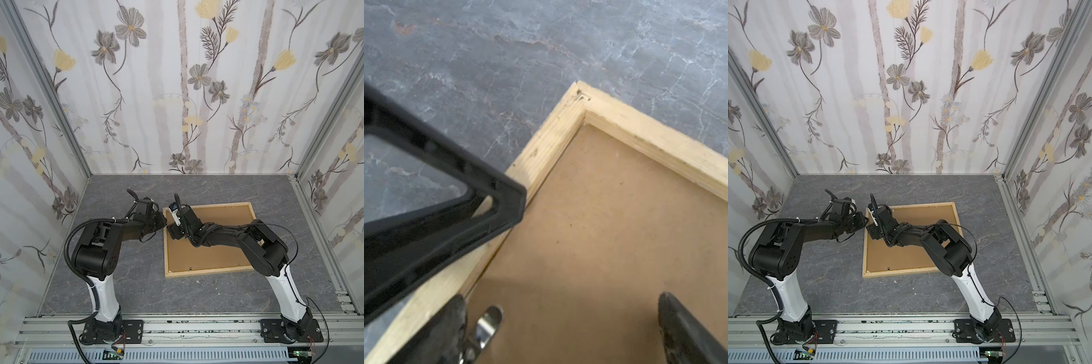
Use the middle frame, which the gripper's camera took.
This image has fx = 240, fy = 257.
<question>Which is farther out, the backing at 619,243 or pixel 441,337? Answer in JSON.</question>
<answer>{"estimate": "backing at 619,243"}</answer>
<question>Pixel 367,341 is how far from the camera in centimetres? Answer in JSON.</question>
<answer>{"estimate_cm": 11.3}</answer>
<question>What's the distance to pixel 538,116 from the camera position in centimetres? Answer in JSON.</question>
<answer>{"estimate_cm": 14.9}</answer>
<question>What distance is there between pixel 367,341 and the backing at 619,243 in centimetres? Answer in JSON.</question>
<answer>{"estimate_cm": 11.6}</answer>
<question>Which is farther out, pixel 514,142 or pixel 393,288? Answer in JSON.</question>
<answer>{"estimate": "pixel 514,142"}</answer>
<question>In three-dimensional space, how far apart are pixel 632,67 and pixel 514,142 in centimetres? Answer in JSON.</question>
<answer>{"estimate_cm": 9.5}</answer>
